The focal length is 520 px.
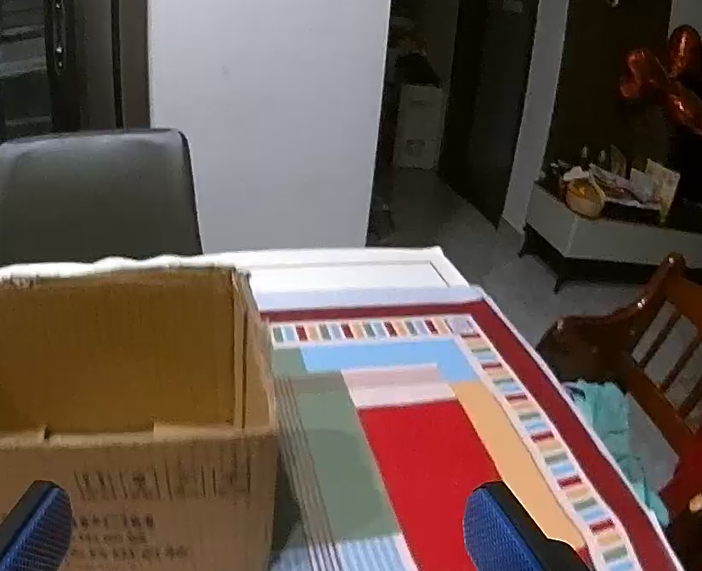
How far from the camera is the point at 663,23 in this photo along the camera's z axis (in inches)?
80.63

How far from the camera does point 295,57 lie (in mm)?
1214

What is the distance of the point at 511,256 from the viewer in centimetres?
257.2

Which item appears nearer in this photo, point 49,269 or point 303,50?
point 49,269

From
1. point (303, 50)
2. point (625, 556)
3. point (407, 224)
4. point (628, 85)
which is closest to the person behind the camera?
point (625, 556)

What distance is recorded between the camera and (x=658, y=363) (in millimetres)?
1888

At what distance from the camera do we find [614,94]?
7.284 feet

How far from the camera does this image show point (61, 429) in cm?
35.6

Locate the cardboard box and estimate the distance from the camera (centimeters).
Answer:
[82, 419], 35.6 centimeters

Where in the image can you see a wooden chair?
(701, 394)

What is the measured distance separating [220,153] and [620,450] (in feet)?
3.661

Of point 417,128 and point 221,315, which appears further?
point 417,128

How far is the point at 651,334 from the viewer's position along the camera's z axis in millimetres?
2008

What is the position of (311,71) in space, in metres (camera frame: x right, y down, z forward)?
(-0.084, -0.537, 1.242)

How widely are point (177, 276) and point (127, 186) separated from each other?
22.66 inches

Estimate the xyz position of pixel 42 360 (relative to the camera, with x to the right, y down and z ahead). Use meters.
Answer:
(-0.215, 0.050, 0.321)

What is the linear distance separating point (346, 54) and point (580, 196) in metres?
1.314

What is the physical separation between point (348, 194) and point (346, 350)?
0.970m

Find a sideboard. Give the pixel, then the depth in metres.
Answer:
[635,242], 2.202 metres

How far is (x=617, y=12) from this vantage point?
199.7 cm
